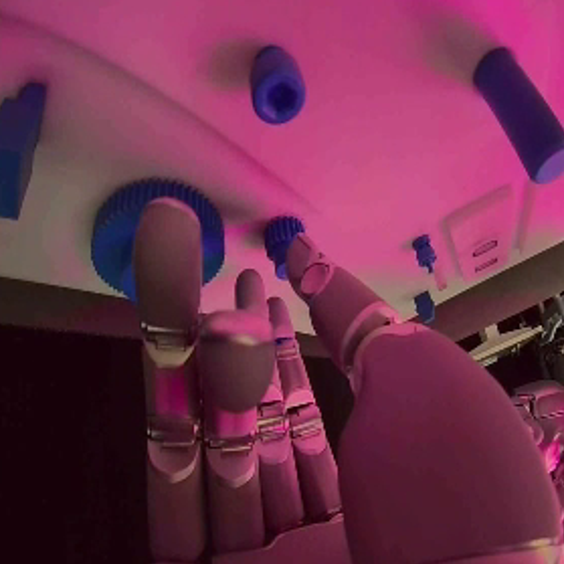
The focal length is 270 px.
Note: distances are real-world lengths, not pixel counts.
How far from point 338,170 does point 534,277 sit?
0.40 metres

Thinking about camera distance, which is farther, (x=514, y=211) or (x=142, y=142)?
(x=514, y=211)

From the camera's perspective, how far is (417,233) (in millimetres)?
171

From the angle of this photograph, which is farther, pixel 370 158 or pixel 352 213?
pixel 352 213

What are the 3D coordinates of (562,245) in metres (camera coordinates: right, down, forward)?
(0.333, -0.061, 0.219)

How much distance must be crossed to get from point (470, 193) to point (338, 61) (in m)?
0.12

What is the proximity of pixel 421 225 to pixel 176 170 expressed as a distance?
0.14m

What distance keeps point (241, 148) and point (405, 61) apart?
0.06m

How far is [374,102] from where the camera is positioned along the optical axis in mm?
89

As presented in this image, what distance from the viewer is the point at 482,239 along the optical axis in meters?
0.17

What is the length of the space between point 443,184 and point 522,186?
0.220 ft

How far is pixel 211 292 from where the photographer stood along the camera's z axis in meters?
0.18

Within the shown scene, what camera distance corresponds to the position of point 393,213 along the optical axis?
0.15 meters

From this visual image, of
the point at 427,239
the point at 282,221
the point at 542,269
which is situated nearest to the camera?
the point at 282,221

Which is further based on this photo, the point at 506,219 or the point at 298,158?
the point at 506,219

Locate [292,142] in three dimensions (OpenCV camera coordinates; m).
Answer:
(0.002, -0.042, 0.100)

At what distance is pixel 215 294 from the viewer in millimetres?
183

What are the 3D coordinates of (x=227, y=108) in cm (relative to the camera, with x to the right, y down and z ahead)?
(-1.9, -4.4, 8.4)

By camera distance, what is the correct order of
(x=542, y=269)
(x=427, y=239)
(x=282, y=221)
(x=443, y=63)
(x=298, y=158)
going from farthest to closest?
(x=542, y=269) → (x=427, y=239) → (x=282, y=221) → (x=298, y=158) → (x=443, y=63)

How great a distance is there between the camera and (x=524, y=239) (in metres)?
0.19

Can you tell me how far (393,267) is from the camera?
0.20m

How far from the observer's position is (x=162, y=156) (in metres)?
0.10

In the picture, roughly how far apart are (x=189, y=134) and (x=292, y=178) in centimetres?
4.4
